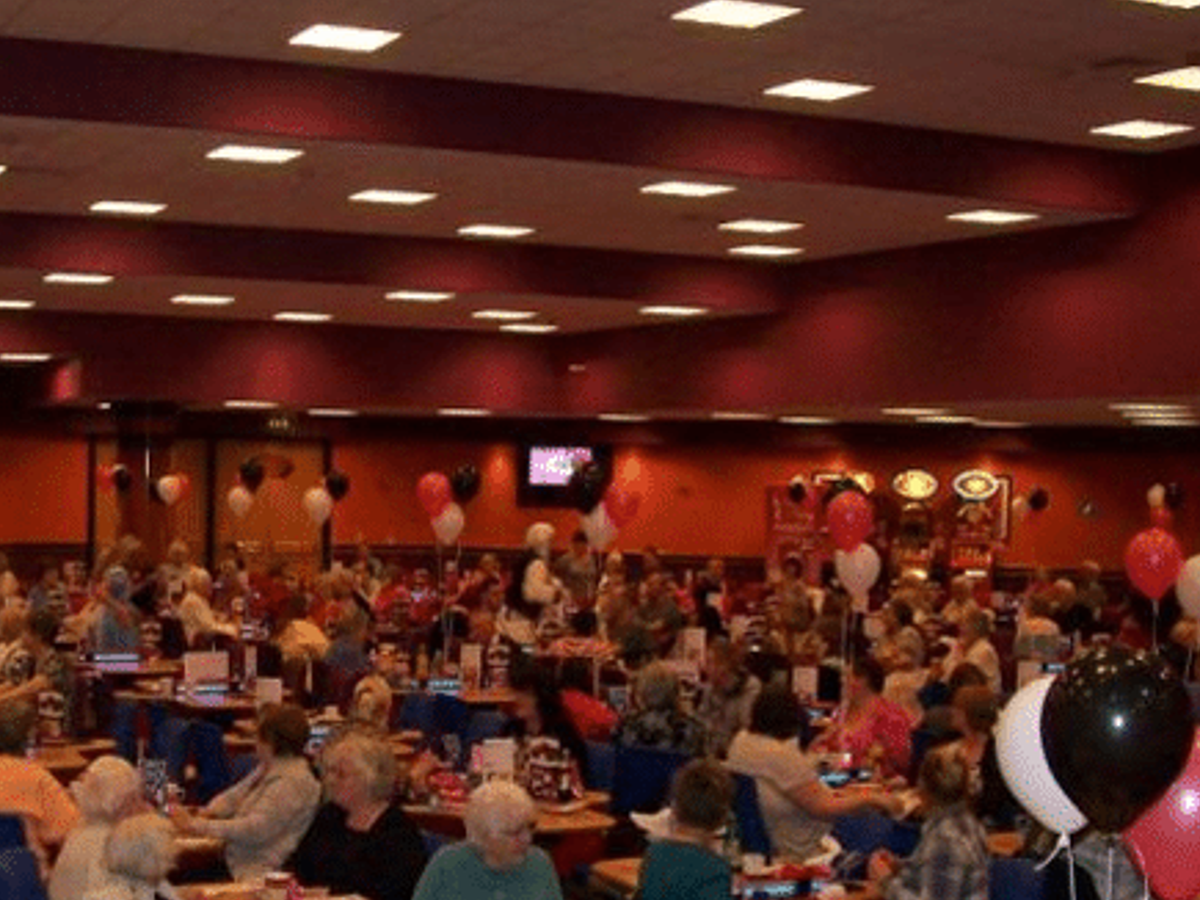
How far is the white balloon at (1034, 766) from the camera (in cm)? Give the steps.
Edge pixels: (1026, 683), (1060, 837)
Actual size ≈ 37.8 cm
Apparent size = √((1060 - 1026)² + (837 - 683)²) = 158 px
Focal length ≈ 2150 px
Distance = focal length × actual size / apparent size = 2150 × 37.8 / 158 = 514.4 cm
